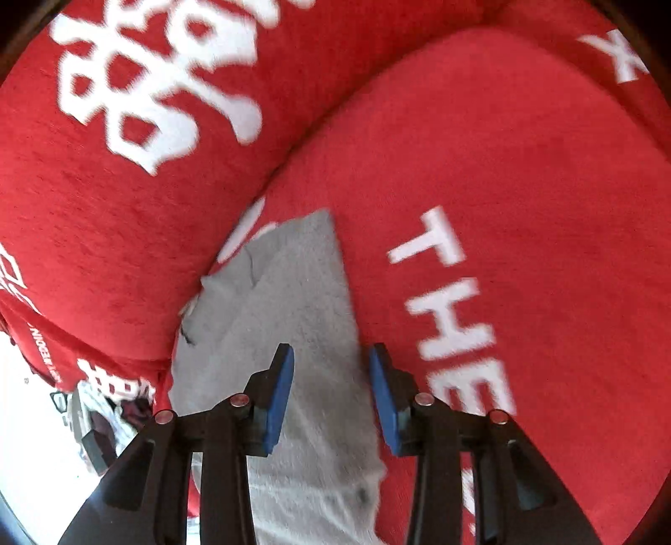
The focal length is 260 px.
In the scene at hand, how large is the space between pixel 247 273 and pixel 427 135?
0.603ft

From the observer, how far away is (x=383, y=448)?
118 millimetres

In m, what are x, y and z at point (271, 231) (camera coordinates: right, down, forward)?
(-0.048, -0.045, 0.208)

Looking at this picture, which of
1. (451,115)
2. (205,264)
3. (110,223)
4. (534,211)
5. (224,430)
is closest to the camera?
(224,430)

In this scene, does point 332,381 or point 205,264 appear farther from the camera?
point 205,264

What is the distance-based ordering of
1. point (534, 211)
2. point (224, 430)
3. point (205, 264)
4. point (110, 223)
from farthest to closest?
point (205, 264)
point (110, 223)
point (534, 211)
point (224, 430)

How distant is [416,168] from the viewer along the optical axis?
13.0 centimetres

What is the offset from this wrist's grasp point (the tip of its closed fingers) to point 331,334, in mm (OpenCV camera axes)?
(1, -9, 20)

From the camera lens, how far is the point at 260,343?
0.187m

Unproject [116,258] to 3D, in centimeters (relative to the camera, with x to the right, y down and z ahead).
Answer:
(-20.5, -2.8, 18.8)

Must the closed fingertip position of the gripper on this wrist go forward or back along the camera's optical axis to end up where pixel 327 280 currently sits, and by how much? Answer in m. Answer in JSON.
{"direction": "forward", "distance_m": 0.030}

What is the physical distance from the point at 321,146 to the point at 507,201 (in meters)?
0.145

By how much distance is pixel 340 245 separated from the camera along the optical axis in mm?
163

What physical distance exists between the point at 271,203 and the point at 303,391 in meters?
0.158

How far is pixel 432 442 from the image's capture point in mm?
59

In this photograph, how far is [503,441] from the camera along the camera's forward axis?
55mm

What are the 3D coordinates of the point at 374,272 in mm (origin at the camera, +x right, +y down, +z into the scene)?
(25, -8, 142)

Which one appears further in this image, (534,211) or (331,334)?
(331,334)

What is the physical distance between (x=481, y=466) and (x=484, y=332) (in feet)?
0.190

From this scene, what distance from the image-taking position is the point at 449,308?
0.360 ft

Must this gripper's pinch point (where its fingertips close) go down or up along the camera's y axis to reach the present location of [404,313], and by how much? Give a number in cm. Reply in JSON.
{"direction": "up", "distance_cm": 2.3}

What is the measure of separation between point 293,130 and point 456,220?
133 mm

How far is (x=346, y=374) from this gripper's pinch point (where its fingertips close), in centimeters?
1.8

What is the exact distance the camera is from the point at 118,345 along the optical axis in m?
0.344

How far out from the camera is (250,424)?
0.075 metres

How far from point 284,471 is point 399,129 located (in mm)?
241

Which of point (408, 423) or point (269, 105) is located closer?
point (408, 423)
